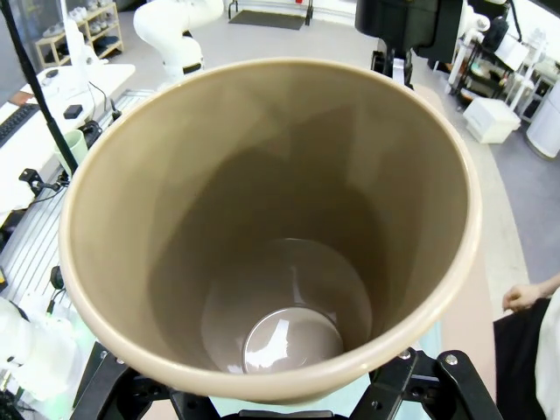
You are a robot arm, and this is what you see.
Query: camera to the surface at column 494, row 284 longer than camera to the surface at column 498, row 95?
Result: no
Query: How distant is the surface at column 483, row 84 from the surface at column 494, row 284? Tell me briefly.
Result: Around 191 cm, point to point.
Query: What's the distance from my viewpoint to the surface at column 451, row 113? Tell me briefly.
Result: Roughly 250 cm from the viewpoint.
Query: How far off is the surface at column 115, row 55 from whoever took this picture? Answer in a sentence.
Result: The surface at column 115, row 55 sits about 279 cm away.
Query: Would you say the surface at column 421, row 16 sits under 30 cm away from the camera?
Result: yes
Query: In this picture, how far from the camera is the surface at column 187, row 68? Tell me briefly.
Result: Approximately 78 cm.
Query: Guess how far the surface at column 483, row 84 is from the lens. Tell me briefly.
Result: Roughly 229 cm from the viewpoint.
